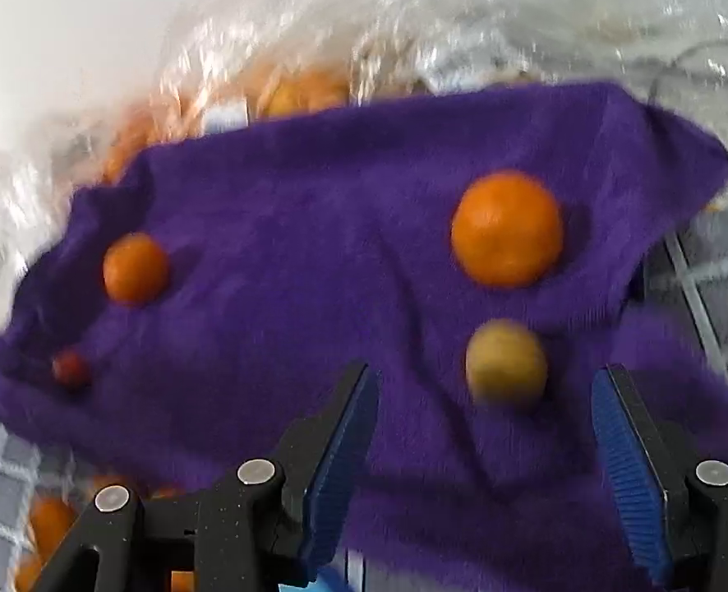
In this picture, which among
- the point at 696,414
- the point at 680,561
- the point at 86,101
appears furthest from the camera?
the point at 86,101

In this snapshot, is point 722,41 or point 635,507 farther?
point 722,41

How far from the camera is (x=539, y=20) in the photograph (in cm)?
25.3

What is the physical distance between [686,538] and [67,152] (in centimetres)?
47.0

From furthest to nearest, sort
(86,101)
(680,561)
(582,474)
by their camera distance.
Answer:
(86,101), (582,474), (680,561)

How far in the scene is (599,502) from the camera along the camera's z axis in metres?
0.126

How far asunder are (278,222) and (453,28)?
152 mm

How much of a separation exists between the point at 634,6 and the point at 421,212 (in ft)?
0.647

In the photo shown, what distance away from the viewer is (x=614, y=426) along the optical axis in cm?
8.8

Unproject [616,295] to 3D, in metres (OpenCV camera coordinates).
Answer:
(0.078, 0.001, 0.144)

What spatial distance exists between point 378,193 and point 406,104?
0.163 ft

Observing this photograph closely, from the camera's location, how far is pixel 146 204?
1.105 ft

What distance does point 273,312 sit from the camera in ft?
0.768

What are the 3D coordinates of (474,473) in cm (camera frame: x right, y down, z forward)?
(3.3, 5.7, 15.2)

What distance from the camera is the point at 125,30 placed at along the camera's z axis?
41.8 cm

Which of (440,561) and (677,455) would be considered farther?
(440,561)

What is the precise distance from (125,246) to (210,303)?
6.8 centimetres

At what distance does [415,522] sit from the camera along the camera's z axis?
0.121m

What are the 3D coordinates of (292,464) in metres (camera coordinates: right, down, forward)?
(-0.013, 0.029, 0.085)

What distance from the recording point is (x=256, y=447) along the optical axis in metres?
0.191

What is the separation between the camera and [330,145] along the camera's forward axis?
282 millimetres

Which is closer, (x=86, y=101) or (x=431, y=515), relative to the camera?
(x=431, y=515)

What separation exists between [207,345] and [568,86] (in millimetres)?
213
